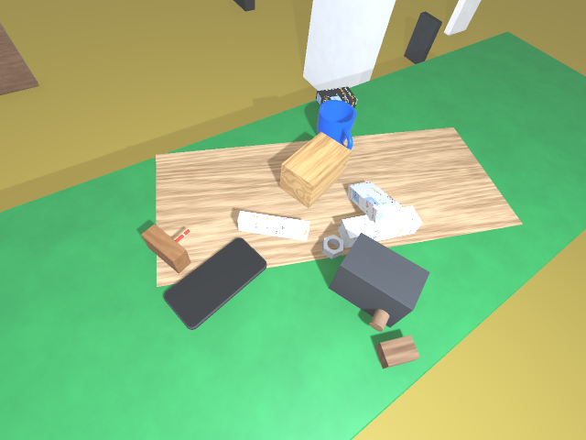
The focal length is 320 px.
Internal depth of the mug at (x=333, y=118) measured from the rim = 62 mm
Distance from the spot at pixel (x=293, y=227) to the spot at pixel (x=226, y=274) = 125 mm
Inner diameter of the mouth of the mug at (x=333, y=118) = 64 mm
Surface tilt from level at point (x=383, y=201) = 27 deg
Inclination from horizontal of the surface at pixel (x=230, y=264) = 0 deg
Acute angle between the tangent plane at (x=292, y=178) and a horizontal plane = 89 deg
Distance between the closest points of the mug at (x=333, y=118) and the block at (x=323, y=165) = 29 mm
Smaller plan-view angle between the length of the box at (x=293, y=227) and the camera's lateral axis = 7 deg
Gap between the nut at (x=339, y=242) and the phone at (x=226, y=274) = 93 mm
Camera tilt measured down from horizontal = 56 deg
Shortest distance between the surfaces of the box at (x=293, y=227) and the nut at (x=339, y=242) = 27 mm
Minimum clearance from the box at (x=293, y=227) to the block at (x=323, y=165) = 50 mm
